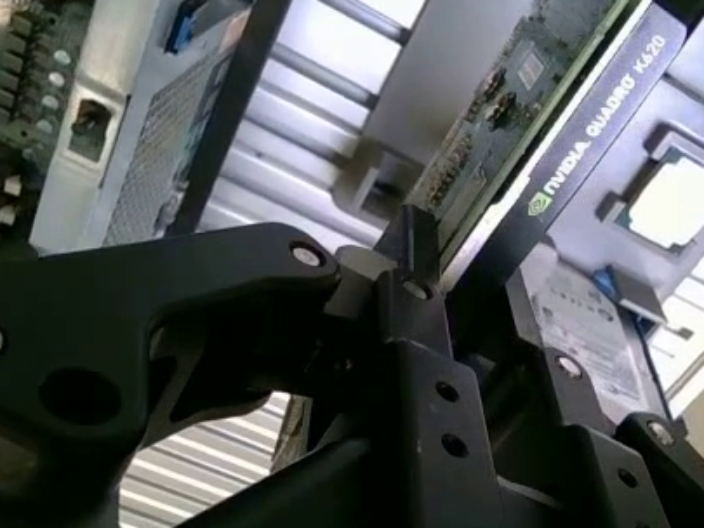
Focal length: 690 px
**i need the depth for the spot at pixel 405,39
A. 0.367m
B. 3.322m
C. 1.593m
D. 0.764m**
A. 0.367m

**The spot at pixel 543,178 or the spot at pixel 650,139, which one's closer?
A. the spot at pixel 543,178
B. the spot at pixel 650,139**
A. the spot at pixel 543,178

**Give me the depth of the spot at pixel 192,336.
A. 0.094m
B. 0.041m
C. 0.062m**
A. 0.094m

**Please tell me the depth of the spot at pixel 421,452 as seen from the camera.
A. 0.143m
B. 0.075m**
B. 0.075m

